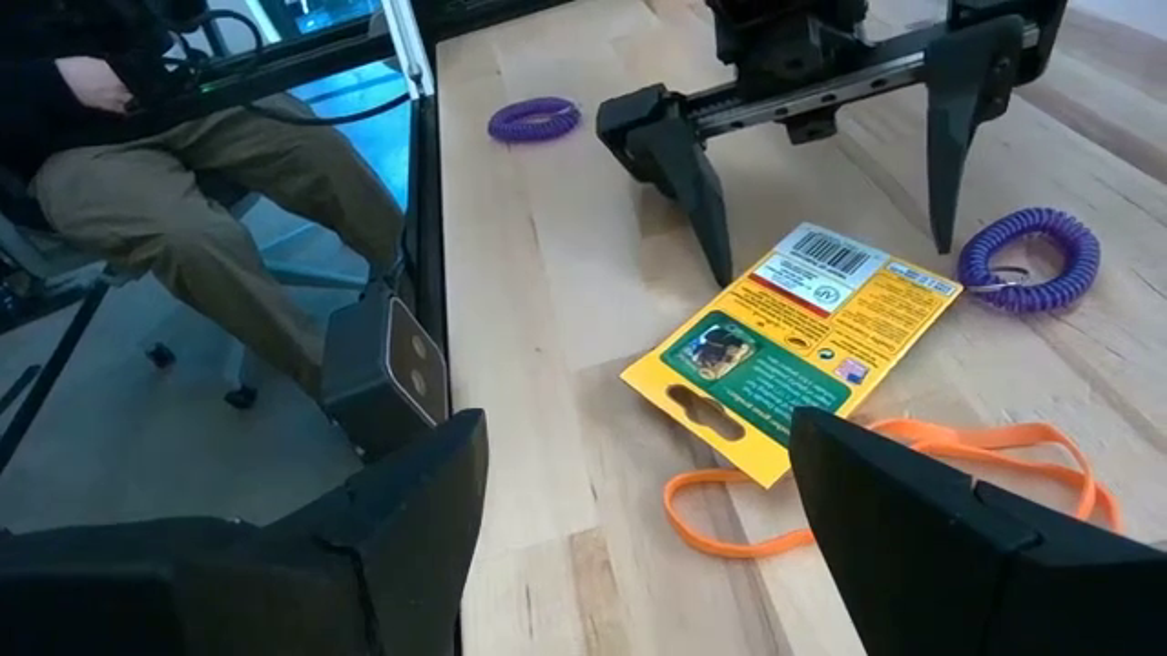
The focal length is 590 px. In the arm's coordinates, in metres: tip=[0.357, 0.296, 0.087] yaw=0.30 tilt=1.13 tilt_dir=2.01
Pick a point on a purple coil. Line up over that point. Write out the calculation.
Purple coil: at (1043, 221)
Where the gripper would land: (721, 595)
Offset right in the image: about 0.150 m
Offset up in the image: about 0.130 m
Image right, in the arm's axes = (cos(yaw), sin(yaw)) = (cos(0.30), sin(0.30)) = (0.955, 0.296)
Image up, in the arm's axes = (-sin(yaw), cos(yaw)) = (-0.296, 0.955)
Move = offset right * image right + offset up * image up = 0.150 * (0.955, 0.296) + 0.130 * (-0.296, 0.955) = (0.105, 0.169) m
Goal = tip + move = (0.357, 0.296) + (0.105, 0.169) = (0.462, 0.465) m
Length of the move = sqrt(0.105^2 + 0.169^2) = 0.199 m
Lined up already (within 0.02 m)? 0.199 >= 0.02, so no
